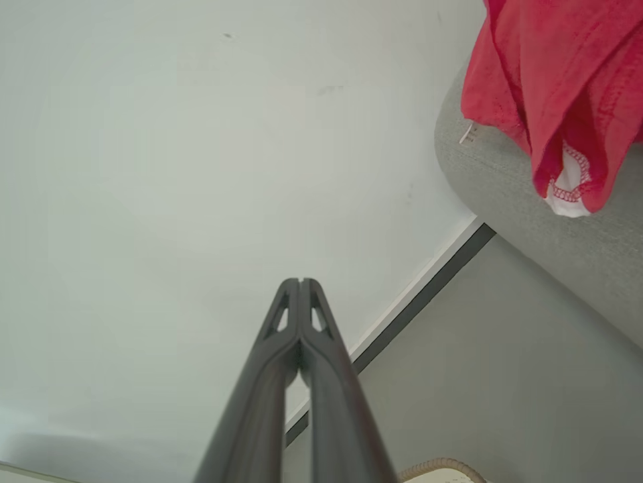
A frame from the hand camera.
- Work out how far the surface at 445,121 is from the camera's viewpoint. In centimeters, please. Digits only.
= 39.8
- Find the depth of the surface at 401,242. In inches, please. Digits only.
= 26.3
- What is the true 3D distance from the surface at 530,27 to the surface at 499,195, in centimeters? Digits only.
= 16.3
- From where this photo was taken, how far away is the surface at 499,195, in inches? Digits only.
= 12.0
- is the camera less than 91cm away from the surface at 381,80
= Yes.
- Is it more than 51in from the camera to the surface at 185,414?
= No.
